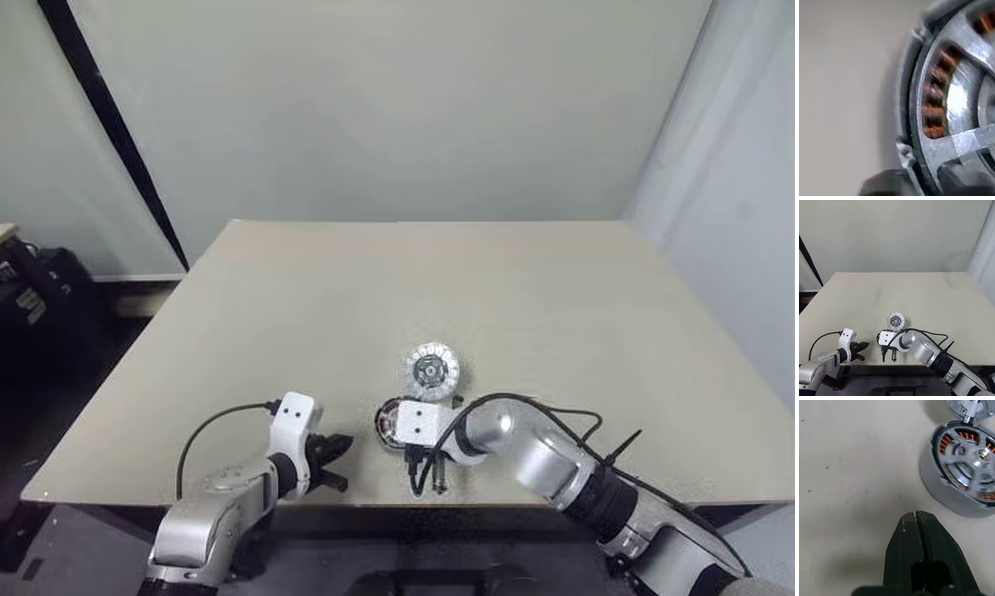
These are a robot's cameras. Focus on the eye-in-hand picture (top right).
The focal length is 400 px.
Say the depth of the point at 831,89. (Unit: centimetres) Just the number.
13.8
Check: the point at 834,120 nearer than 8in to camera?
yes
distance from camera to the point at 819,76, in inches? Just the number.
5.4
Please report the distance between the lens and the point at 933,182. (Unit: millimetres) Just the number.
117
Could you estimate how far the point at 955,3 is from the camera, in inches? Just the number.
5.6
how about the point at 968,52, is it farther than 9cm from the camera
yes
